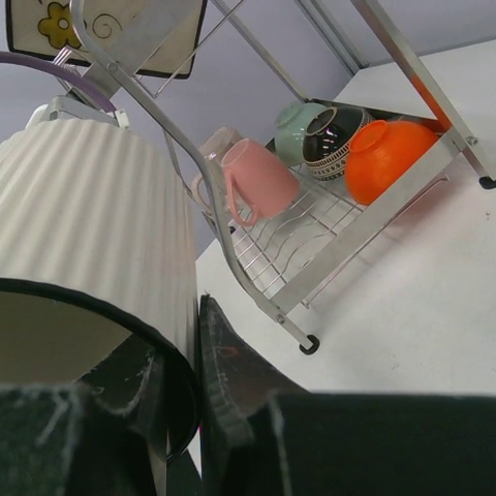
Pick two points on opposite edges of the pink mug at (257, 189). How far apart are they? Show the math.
Physical size ≈ 11.5 cm
Edges: (227, 153), (277, 213)
Apparent size = √((277 − 227)² + (213 − 153)²) = 78 px
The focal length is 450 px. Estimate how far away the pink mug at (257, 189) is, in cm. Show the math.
Distance from the camera = focal length × physical size ÷ apparent size = 450 × 11.5 ÷ 78 = 66.3 cm
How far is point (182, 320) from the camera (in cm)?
11.3
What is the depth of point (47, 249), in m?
0.10
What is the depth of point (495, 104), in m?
0.54
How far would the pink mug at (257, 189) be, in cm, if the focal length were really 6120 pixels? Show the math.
Distance from the camera = focal length × physical size ÷ apparent size = 6120 × 11.5 ÷ 78 = 902.3 cm
